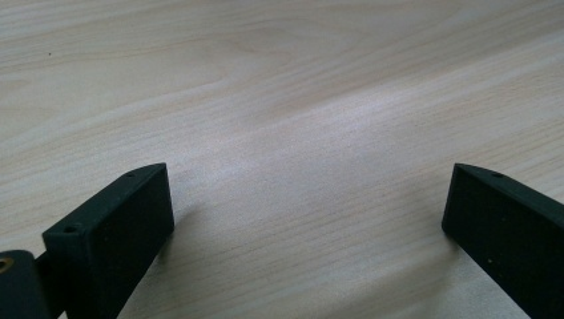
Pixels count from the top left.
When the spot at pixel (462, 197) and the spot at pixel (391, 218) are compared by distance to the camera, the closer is the spot at pixel (462, 197).
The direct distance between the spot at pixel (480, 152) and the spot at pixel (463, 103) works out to 3.0 centimetres.
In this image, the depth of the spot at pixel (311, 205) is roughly 13.0 centimetres.
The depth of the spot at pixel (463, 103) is 15.4 centimetres.
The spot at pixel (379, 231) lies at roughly 12.4 centimetres from the camera.
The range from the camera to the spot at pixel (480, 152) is 14.0 centimetres.
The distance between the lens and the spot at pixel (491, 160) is 13.8 centimetres.
